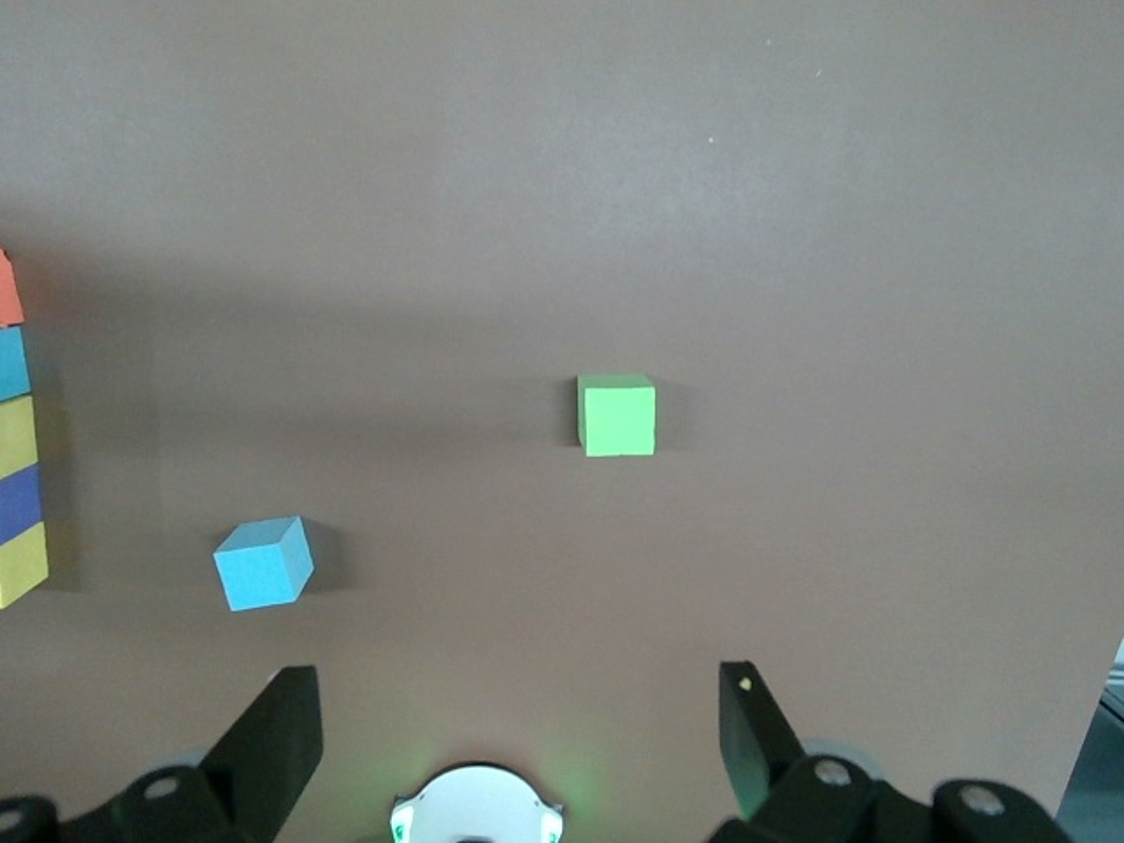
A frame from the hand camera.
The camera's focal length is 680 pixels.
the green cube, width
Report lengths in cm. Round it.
6 centimetres or so.
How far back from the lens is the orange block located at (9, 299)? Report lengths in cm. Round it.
Its depth is about 57 centimetres.
